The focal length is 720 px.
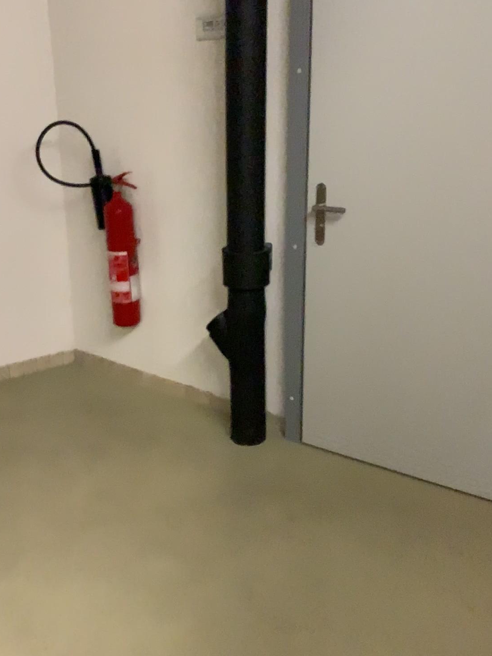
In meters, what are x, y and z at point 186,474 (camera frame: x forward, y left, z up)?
(2.83, 0.23, -0.57)

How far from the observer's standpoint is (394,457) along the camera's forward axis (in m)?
2.81

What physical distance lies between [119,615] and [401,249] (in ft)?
4.94

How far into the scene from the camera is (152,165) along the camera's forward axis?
322 cm

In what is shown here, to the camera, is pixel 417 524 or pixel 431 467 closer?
pixel 417 524

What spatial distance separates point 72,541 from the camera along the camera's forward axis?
7.92ft

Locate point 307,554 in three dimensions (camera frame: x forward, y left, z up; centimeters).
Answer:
(236, -20, -73)

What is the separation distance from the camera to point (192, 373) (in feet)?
11.2

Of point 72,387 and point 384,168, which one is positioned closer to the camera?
point 384,168

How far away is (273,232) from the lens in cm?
290

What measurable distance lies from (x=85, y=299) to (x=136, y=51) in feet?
4.30

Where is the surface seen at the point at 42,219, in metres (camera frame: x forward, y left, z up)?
(3.63, 1.04, 0.56)

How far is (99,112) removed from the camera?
3346 mm

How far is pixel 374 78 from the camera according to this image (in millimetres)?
2429

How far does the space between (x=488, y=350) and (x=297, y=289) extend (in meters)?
0.81

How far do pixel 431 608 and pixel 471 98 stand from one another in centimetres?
155

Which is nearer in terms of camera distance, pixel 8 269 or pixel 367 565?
pixel 367 565

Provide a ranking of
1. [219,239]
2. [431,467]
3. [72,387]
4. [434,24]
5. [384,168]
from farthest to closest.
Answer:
[72,387], [219,239], [431,467], [384,168], [434,24]

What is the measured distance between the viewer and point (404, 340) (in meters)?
2.65

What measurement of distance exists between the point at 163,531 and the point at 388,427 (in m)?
0.94

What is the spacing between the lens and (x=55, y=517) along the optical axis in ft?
8.32

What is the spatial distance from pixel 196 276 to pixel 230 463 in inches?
34.0

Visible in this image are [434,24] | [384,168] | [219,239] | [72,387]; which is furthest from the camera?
[72,387]
